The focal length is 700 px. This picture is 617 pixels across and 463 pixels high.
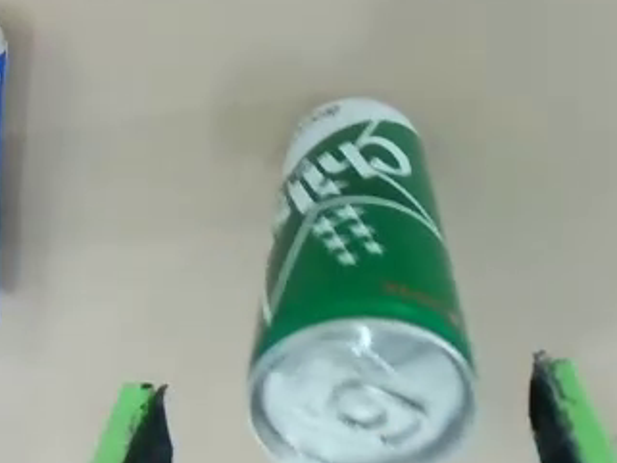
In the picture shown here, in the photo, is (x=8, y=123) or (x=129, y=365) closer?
(x=8, y=123)

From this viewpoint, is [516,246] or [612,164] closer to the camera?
[612,164]

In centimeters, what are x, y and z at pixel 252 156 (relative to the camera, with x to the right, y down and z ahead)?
(-2.1, -2.9, 26.4)

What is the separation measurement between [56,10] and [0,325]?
16.2cm

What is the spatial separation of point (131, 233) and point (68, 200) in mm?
30

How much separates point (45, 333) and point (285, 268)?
0.20m

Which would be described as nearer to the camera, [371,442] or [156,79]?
[371,442]

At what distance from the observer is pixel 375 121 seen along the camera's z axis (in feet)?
0.76

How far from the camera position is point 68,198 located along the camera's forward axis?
0.28 m

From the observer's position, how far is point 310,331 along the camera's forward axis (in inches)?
5.57

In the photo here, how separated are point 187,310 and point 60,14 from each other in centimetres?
13.8

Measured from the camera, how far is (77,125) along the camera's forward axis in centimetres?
26.0

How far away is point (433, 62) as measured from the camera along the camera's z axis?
0.790 ft

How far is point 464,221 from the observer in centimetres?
27.4

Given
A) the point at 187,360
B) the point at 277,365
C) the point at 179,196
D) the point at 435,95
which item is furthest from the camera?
the point at 187,360

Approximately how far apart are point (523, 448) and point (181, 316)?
0.19m

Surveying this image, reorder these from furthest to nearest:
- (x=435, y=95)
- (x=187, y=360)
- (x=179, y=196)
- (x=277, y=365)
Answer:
(x=187, y=360), (x=179, y=196), (x=435, y=95), (x=277, y=365)

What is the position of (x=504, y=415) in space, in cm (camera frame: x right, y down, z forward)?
(9.8, 9.4, 33.3)

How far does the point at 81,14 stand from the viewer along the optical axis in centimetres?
23.7

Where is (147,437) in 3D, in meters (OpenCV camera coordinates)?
(-0.034, 0.043, 0.138)

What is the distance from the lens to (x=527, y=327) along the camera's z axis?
0.30m

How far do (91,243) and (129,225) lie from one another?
21 mm

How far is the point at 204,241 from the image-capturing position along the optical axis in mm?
285
